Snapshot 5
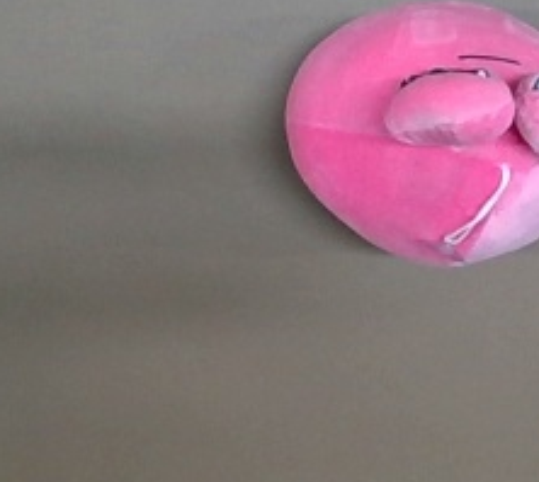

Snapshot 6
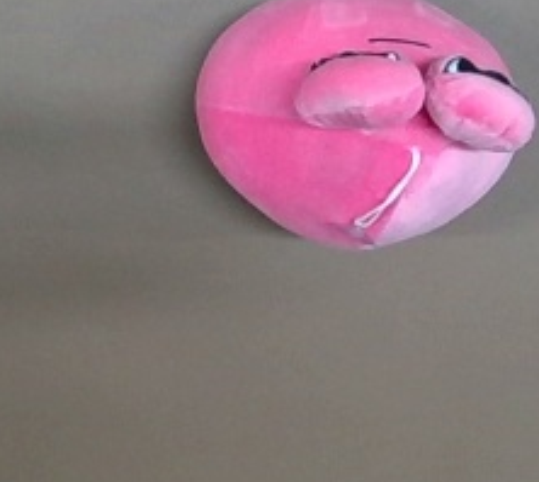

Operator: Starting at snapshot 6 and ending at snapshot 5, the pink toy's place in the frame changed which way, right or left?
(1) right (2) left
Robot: 1
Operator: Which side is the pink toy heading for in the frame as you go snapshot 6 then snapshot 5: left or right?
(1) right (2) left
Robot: 1
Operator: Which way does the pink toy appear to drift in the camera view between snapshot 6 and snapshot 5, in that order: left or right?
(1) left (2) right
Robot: 2
